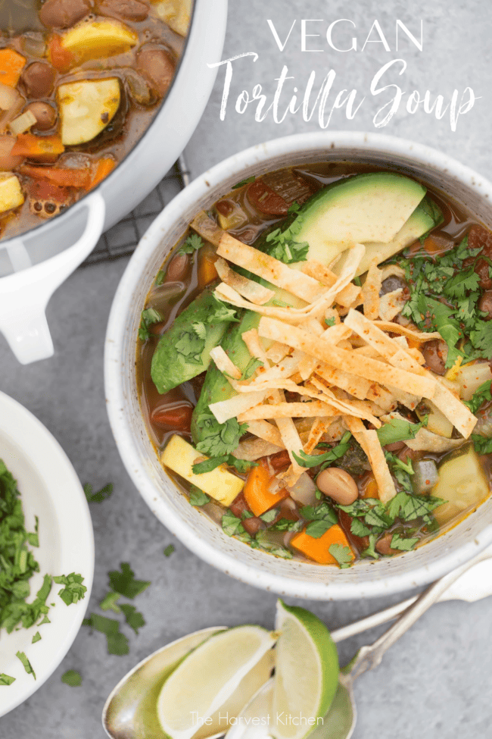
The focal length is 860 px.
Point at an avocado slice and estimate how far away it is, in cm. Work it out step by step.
Pixel: (356, 211)
Edges: (293, 237), (423, 187)
Size in pixels = sqrt((423 - 293)^2 + (237 - 187)^2) = 139 px
Physical size ≈ 5.0 cm
Distance = focal length * physical size / size in pixels = 860 * 5.0 / 139 = 30.9 cm
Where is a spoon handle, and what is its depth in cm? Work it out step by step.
Pixel: (404, 622)
Edges: (347, 678), (486, 552)
Size in pixels = sqrt((486 - 347)^2 + (678 - 552)^2) = 188 px
Physical size ≈ 8.5 cm
Distance = focal length * physical size / size in pixels = 860 * 8.5 / 188 = 38.9 cm
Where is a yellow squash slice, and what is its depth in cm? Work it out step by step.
Pixel: (98, 39)
Edges: (61, 44), (137, 36)
Size in pixels = sqrt((137 - 61)^2 + (44 - 36)^2) = 76 px
Physical size ≈ 2.8 cm
Distance = focal length * physical size / size in pixels = 860 * 2.8 / 76 = 31.7 cm
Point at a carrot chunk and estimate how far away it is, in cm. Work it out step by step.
Pixel: (321, 545)
Edges: (292, 546), (349, 544)
Size in pixels = sqrt((349 - 292)^2 + (546 - 544)^2) = 57 px
Physical size ≈ 2.3 cm
Distance = focal length * physical size / size in pixels = 860 * 2.3 / 57 = 34.7 cm
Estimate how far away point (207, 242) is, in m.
0.333
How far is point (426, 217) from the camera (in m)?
0.320
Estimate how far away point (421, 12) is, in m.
0.373
